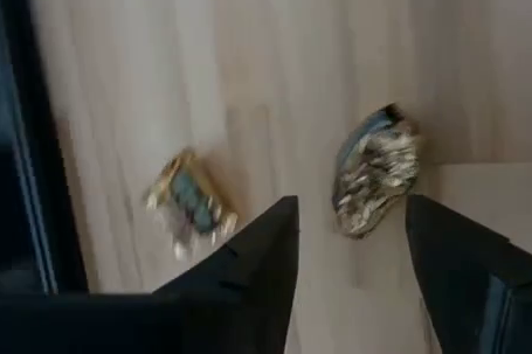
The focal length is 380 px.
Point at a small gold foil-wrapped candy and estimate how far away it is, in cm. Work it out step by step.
Location: (377, 157)
Edge pixels: (336, 210), (413, 125)
Span in the image = sqrt((413 - 336)**2 + (210 - 125)**2) = 115 px
True span ~ 4.2 cm
Distance = focal length * true span / span in the image = 380 * 4.2 / 115 = 13.9 cm
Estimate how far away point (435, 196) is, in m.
0.133
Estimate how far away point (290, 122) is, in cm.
15.9
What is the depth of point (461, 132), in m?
0.125
